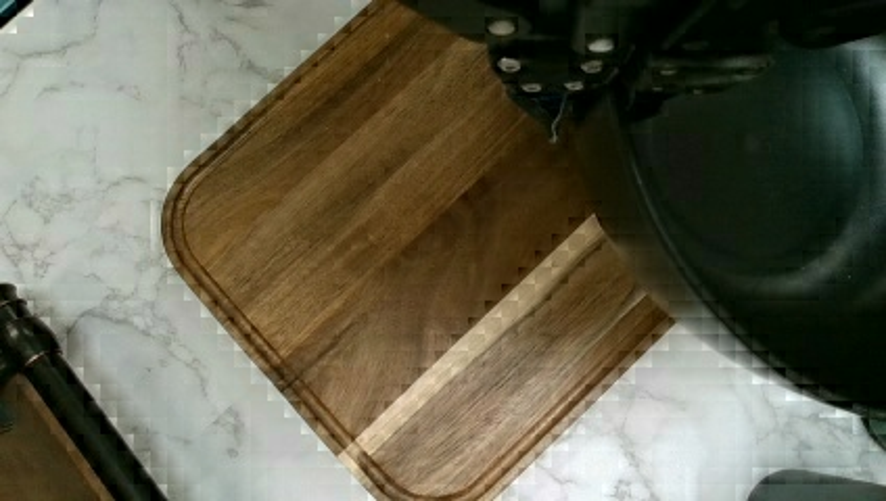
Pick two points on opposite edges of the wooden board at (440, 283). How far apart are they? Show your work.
Physical size ≈ 31.8 cm
Edges: (270, 95), (567, 424)
Size in pixels = √((567 − 270)² + (424 − 95)²) = 443 px
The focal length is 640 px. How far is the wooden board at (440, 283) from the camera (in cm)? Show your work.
Depth = focal length × physical size / size in pixels = 640 × 31.8 / 443 = 45.9 cm
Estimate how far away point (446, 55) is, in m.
0.476
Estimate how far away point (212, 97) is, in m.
0.493
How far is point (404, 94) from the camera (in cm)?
47.3
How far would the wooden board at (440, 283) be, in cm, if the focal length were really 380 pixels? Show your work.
Depth = focal length × physical size / size in pixels = 380 × 31.8 / 443 = 27.3 cm
